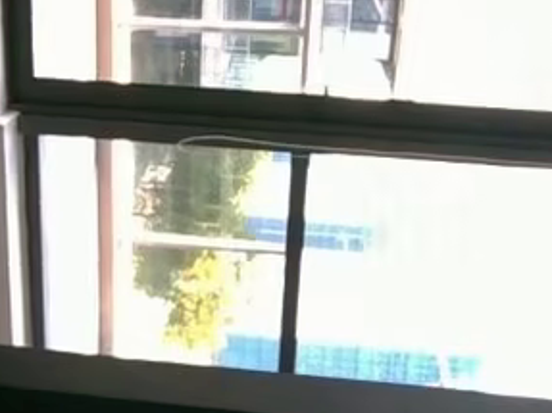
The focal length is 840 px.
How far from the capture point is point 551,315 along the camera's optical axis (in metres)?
3.105

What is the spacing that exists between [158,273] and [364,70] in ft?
3.659

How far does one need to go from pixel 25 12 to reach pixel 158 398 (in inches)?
100.02

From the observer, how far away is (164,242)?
314.7cm

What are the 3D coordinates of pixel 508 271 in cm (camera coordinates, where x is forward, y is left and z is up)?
(305.2, -80.7, -22.1)

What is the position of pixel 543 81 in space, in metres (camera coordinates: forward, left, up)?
(2.739, -0.854, 0.409)

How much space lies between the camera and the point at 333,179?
2.975 metres

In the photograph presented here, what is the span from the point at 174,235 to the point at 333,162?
665 millimetres

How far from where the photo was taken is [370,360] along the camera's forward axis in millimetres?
3232

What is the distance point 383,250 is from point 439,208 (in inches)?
9.91

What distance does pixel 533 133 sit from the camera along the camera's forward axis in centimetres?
277.9

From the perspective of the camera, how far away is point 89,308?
10.751 feet

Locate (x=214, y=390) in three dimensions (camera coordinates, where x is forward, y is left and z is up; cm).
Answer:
(42.8, 3.2, -9.2)

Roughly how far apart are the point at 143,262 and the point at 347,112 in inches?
39.14

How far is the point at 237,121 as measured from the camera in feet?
9.311

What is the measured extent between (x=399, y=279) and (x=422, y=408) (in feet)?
8.858

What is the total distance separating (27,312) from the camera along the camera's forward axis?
3160 mm

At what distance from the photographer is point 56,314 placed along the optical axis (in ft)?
10.771
